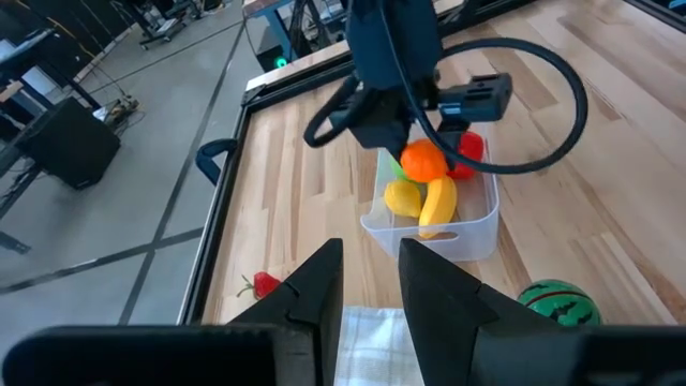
<question>Reading the objects left to right like words in a sentence, does the green fruit at (551,296) come after or before the banana at (442,189)?
a) after b) before</question>
<answer>a</answer>
<question>If the gripper always grabs whichever remaining object is closest to the camera, would it grab the strawberry at (265,282) earlier than the green fruit at (551,296)?
a) no b) yes</question>
<answer>a</answer>
<question>Pushing the lemon at (401,194) over toward the strawberry at (265,282): left or right, camera view?
a) right b) left</question>
<answer>b</answer>
<question>After a quarter turn to the left, which edge would the green fruit at (551,296) be closer to, the bottom or top?
a) top b) bottom</question>
<answer>a</answer>
<question>In the horizontal range covered by the strawberry at (265,282) and the lemon at (401,194), is the lemon at (401,194) at the right or left end?
a) right b) left</question>
<answer>a</answer>
<question>Comparing closeness to the camera, which of these claims is accurate: the green fruit at (551,296) is nearer or the strawberry at (265,282) is nearer?
a) the green fruit is nearer b) the strawberry is nearer</question>
<answer>a</answer>
